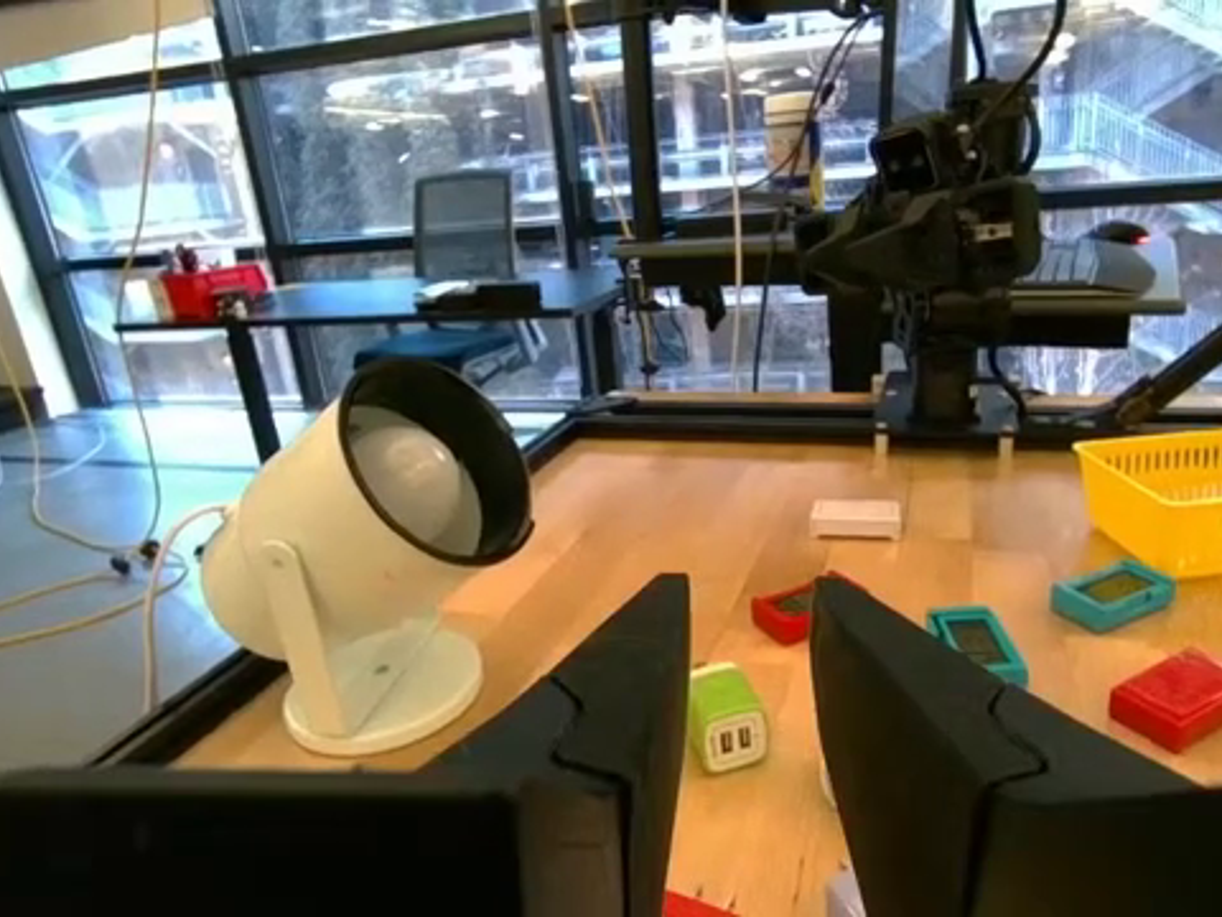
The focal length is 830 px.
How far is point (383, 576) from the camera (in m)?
0.362
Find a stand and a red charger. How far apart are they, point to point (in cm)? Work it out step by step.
Stand: at (388, 686), depth ~ 43.8 cm
Red charger: at (1185, 696), depth ~ 37.2 cm
Difference in the image plane ~ 38.5 cm
Depth difference = 43.8 - 37.2 = 6.6 cm
Distance = sqrt(difference in the image plane**2 + depth difference**2) = sqrt(38.5**2 + 6.6**2) = 39.1 cm
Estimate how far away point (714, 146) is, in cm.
280.3
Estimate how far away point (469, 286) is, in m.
2.301
